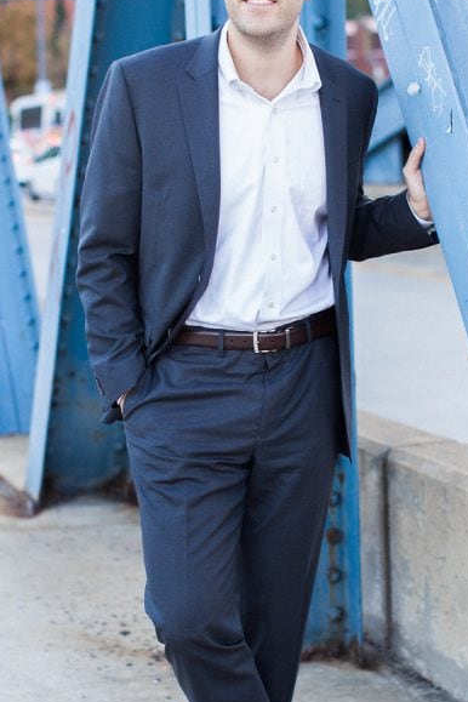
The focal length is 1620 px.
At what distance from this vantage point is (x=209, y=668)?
10.4 feet

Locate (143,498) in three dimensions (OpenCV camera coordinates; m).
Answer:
(-0.18, 0.30, 3.28)

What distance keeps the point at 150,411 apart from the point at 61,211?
3004mm

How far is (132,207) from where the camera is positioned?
10.6ft

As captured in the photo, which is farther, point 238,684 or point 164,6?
point 164,6

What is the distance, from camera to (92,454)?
662cm

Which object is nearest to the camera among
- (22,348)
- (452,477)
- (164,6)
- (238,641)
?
(238,641)

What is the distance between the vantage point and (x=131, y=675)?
4.68 meters

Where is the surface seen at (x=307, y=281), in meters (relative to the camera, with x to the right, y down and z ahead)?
(0.15, -0.14, 3.31)

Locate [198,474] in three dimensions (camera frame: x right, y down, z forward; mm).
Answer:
(-71, 245, 3211)

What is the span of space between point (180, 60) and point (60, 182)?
299 centimetres

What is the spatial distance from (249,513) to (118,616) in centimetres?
196

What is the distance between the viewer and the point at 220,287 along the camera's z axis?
3.26 metres

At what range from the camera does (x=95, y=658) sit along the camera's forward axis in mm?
4819

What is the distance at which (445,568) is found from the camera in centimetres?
434

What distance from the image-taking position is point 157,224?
322 centimetres

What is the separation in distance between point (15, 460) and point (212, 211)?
4131 millimetres

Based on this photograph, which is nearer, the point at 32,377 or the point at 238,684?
the point at 238,684

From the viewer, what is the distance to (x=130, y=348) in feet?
10.6

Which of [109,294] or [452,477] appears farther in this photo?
[452,477]

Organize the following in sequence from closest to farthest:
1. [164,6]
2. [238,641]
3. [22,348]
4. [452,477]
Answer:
[238,641] < [452,477] < [164,6] < [22,348]

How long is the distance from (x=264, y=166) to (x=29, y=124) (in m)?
40.4

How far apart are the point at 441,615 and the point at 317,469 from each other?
121 cm
